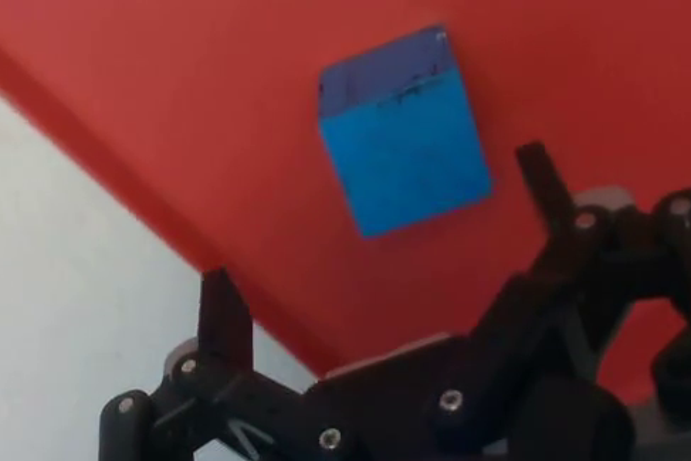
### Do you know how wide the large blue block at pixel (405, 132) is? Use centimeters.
Around 4.9 cm, I'd say.

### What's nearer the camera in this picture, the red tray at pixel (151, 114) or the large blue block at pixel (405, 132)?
The large blue block is nearer the lens.

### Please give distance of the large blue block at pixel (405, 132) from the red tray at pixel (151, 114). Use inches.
It comes to 4.4 in.

